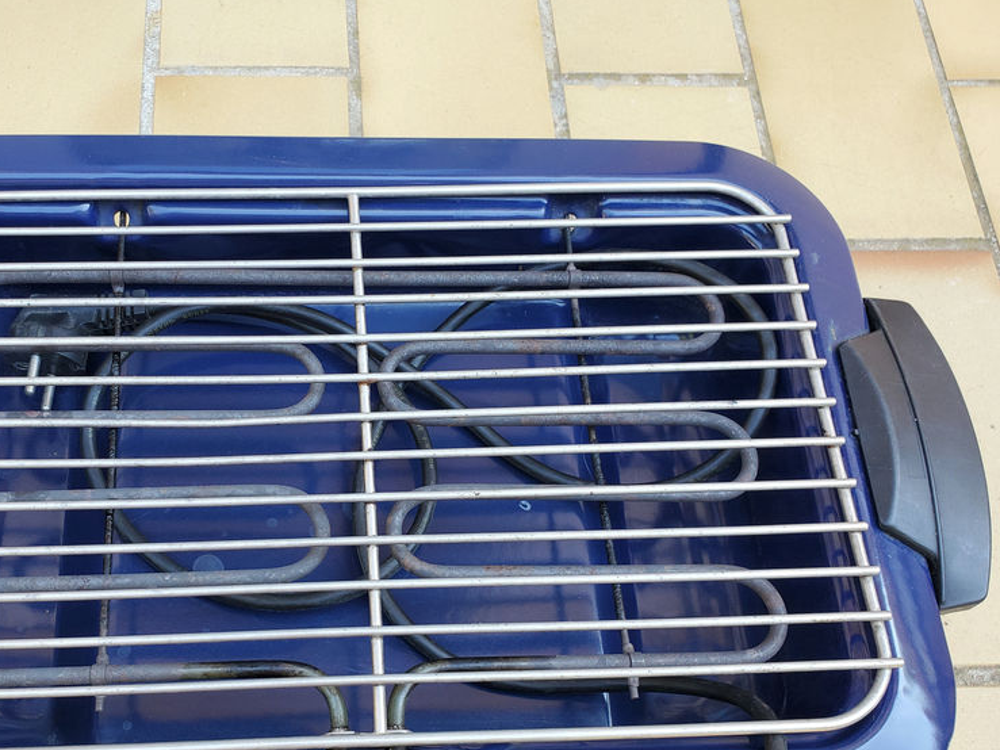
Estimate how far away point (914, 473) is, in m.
0.446
